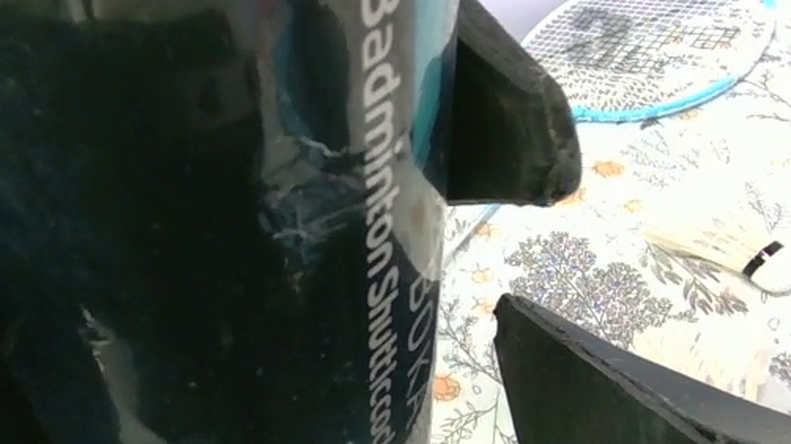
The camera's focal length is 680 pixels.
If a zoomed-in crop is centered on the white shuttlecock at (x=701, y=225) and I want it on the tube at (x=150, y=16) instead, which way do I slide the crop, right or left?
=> left
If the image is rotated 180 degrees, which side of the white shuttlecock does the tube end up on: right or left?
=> right
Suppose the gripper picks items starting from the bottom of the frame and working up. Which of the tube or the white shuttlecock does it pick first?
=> the white shuttlecock
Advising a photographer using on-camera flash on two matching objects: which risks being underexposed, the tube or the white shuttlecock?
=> the white shuttlecock
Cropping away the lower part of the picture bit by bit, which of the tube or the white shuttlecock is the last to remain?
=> the tube
